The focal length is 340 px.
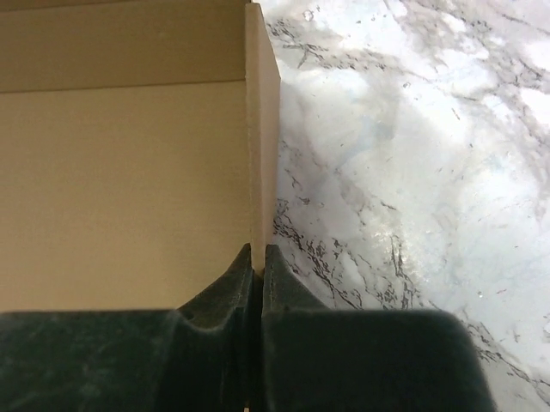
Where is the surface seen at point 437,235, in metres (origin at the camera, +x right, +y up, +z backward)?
(0.081, -0.014, -0.170)

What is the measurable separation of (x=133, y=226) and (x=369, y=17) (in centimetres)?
17.2

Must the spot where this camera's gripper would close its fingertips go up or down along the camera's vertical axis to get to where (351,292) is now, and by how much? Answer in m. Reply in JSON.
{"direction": "down", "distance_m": 0.024}

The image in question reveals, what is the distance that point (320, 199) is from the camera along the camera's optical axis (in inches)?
7.10

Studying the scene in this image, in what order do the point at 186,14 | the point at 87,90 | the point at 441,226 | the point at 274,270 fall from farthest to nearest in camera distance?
the point at 87,90
the point at 441,226
the point at 186,14
the point at 274,270

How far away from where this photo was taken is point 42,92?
7.80 inches

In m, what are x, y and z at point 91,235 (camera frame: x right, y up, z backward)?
(-0.107, -0.016, -0.192)

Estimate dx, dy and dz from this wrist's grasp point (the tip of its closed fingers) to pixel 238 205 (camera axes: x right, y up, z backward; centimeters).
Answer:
(-1.5, 2.1, -3.3)

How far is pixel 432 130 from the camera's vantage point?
0.563 ft

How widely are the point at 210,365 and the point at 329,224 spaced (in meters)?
0.135

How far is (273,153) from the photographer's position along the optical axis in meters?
0.162

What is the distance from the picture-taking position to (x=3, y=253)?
0.201 meters

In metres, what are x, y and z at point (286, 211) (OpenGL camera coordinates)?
(0.005, -0.002, -0.183)

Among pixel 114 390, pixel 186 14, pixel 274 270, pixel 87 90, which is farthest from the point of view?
pixel 87 90

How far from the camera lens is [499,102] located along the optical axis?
166 millimetres

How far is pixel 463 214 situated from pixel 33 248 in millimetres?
241

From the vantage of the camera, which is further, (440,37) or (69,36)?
(440,37)

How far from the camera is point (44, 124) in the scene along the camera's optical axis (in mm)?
198

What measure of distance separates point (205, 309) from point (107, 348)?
0.161 ft

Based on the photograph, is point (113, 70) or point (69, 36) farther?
point (113, 70)

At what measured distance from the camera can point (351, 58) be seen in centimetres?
18.0

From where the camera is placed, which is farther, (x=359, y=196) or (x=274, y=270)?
(x=359, y=196)

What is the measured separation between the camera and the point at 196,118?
18.6 cm

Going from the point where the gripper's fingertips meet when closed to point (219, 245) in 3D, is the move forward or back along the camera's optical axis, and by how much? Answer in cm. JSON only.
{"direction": "forward", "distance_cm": 3.4}

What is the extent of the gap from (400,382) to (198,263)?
0.543ft

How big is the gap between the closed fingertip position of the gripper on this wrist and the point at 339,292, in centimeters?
5.4

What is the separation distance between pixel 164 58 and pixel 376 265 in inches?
5.90
